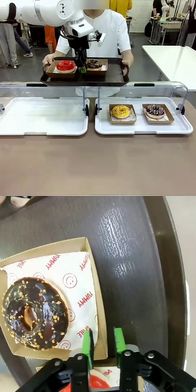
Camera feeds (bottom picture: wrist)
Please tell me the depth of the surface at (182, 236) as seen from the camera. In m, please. 0.327 m
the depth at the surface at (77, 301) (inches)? 6.5 in
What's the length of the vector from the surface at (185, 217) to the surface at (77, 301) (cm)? 36.8 cm
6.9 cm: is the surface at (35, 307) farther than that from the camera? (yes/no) Yes
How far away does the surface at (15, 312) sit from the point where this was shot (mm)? 155 mm
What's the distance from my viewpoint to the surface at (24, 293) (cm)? 14.8 cm
